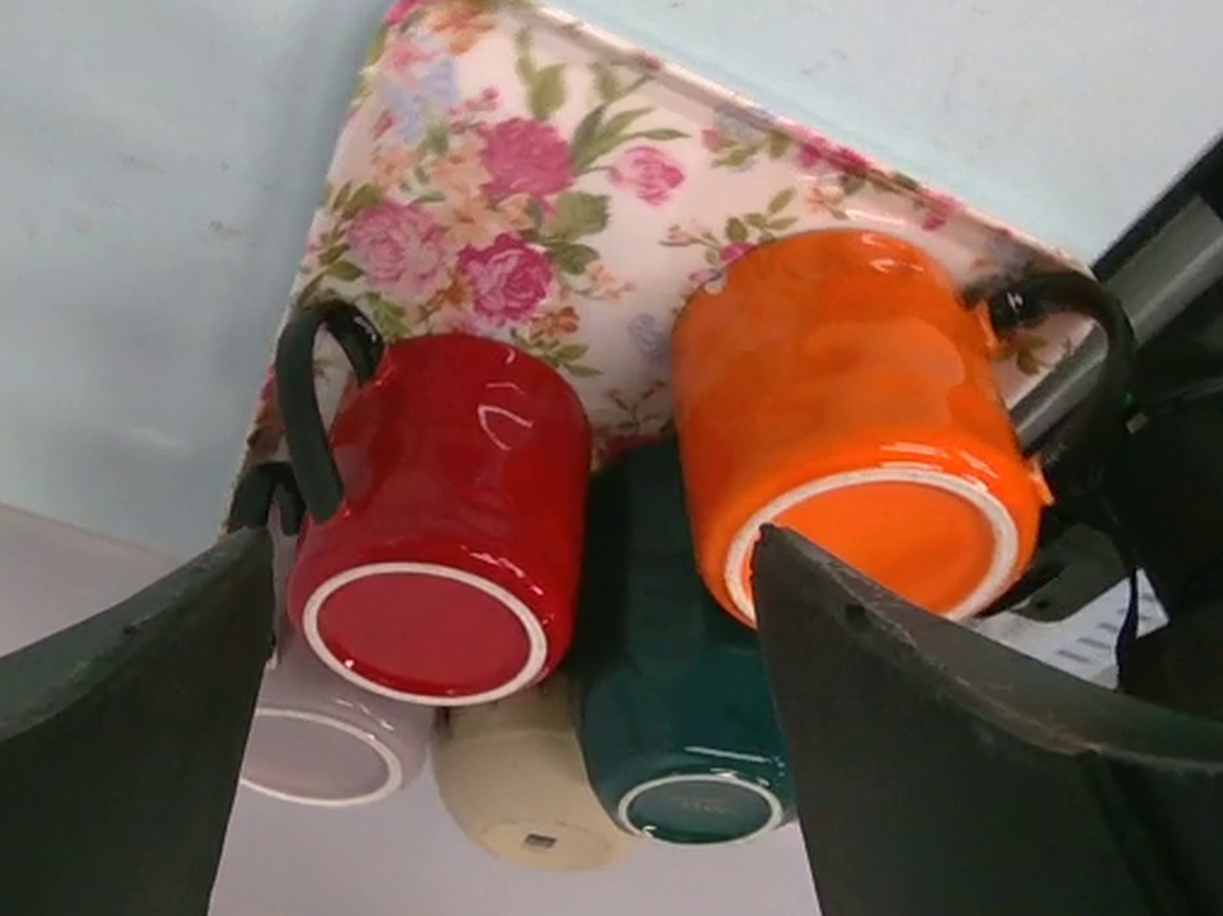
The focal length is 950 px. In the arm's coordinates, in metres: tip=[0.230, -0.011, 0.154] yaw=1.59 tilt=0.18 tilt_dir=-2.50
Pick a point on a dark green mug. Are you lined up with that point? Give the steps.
Dark green mug: at (675, 699)
Spot straight below the gripper: (572, 141)
Offset right in the image ≈ 0.039 m
Offset up in the image ≈ -0.119 m
Image right, in the arm's axes = (cos(yaw), sin(yaw)) = (cos(1.59), sin(1.59)) = (-0.019, 1.000)
Image up, in the arm's axes = (-sin(yaw), cos(yaw)) = (-1.000, -0.019)
Move = offset right × image right + offset up × image up = 0.039 × (-0.019, 1.000) + (-0.119) × (-1.000, -0.019) = (0.118, 0.041) m
New position = tip + move = (0.230, -0.011) + (0.118, 0.041) = (0.348, 0.030) m
Distance to move = √(0.118² + 0.041²) = 0.125 m
Lined up (within 0.02 m)? 0.125 ≥ 0.02, so no
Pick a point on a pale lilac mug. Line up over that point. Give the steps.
Pale lilac mug: at (327, 740)
Spot straight below the gripper: (572, 141)
Offset right in the image ≈ -0.071 m
Offset up in the image ≈ -0.176 m
Image right, in the arm's axes = (cos(yaw), sin(yaw)) = (cos(1.59), sin(1.59)) = (-0.019, 1.000)
Image up, in the arm's axes = (-sin(yaw), cos(yaw)) = (-1.000, -0.019)
Move = offset right × image right + offset up × image up = -0.071 × (-0.019, 1.000) + (-0.176) × (-1.000, -0.019) = (0.177, -0.068) m
New position = tip + move = (0.230, -0.011) + (0.177, -0.068) = (0.407, -0.079) m
Distance to move = √(0.177² + (-0.068)²) = 0.190 m
Already lined up (within 0.02 m)? 0.190 ≥ 0.02, so no
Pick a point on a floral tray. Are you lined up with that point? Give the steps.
Floral tray: at (518, 160)
Spot straight below the gripper: (572, 141)
Offset right in the image ≈ -0.014 m
Offset up in the image ≈ -0.006 m
Image right, in the arm's axes = (cos(yaw), sin(yaw)) = (cos(1.59), sin(1.59)) = (-0.019, 1.000)
Image up, in the arm's axes = (-sin(yaw), cos(yaw)) = (-1.000, -0.019)
Move = offset right × image right + offset up × image up = -0.014 × (-0.019, 1.000) + (-0.006) × (-1.000, -0.019) = (0.006, -0.014) m
New position = tip + move = (0.230, -0.011) + (0.006, -0.014) = (0.236, -0.025) m
Distance to move = √(0.006² + (-0.014)²) = 0.015 m
Lined up (within 0.02 m)? 0.015 < 0.02, so yes
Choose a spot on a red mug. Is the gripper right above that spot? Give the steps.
Red mug: at (448, 523)
Spot straight below the gripper: (572, 141)
Offset right in the image ≈ -0.025 m
Offset up in the image ≈ -0.074 m
Image right, in the arm's axes = (cos(yaw), sin(yaw)) = (cos(1.59), sin(1.59)) = (-0.019, 1.000)
Image up, in the arm's axes = (-sin(yaw), cos(yaw)) = (-1.000, -0.019)
Move = offset right × image right + offset up × image up = -0.025 × (-0.019, 1.000) + (-0.074) × (-1.000, -0.019) = (0.074, -0.024) m
New position = tip + move = (0.230, -0.011) + (0.074, -0.024) = (0.304, -0.035) m
Distance to move = √(0.074² + (-0.024)²) = 0.078 m
Lined up (within 0.02 m)? 0.078 ≥ 0.02, so no
